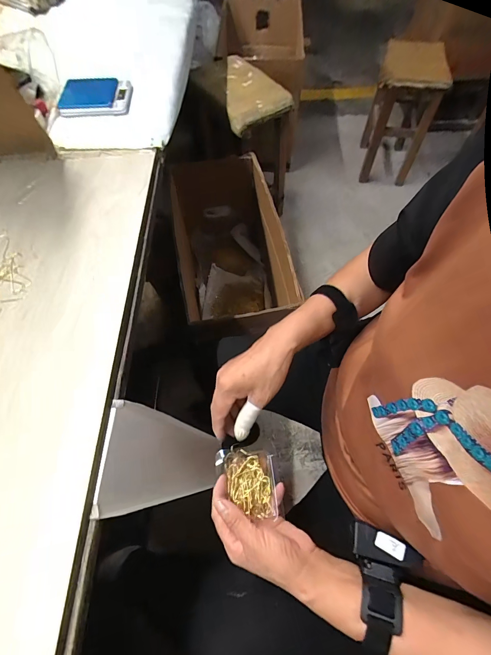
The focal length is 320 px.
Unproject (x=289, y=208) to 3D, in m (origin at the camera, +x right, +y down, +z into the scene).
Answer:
(0.203, -0.553, 1.476)

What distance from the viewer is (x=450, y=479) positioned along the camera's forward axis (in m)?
0.237

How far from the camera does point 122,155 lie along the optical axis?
553 millimetres

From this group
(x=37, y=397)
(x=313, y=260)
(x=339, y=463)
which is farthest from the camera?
(x=313, y=260)

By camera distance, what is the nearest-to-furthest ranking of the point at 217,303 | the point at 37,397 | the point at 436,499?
the point at 436,499
the point at 37,397
the point at 217,303

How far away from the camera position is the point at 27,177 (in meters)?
0.527

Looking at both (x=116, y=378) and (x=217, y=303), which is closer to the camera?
(x=116, y=378)

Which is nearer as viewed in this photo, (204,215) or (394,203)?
(204,215)

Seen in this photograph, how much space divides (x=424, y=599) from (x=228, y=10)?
6.324 feet

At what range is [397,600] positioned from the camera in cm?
29.5

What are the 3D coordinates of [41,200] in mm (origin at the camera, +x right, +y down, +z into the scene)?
(-320, -200, 499)

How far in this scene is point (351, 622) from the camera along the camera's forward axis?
0.294m

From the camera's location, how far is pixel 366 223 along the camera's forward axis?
148.5 centimetres

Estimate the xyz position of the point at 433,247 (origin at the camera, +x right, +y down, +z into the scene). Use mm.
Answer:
(159, -67, 267)

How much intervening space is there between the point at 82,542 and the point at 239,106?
1.152 meters

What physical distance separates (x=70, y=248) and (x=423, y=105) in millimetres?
1656

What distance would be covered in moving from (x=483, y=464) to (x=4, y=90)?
2.321ft

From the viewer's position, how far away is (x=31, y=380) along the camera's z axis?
36.5 centimetres

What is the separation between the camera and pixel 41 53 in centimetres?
63.2

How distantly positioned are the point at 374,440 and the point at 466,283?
0.570ft

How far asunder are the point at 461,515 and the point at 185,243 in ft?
4.160

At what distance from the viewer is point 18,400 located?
0.353m

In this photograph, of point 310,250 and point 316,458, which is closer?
point 316,458
